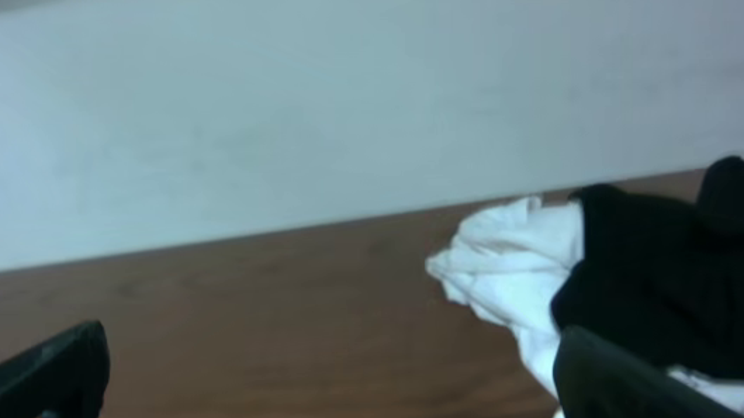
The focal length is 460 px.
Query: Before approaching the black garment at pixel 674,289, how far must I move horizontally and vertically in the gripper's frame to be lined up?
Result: It's 24.4 centimeters to the right and 12.4 centimeters down in the gripper's frame.
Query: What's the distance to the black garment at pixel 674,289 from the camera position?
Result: About 32.3 centimeters.
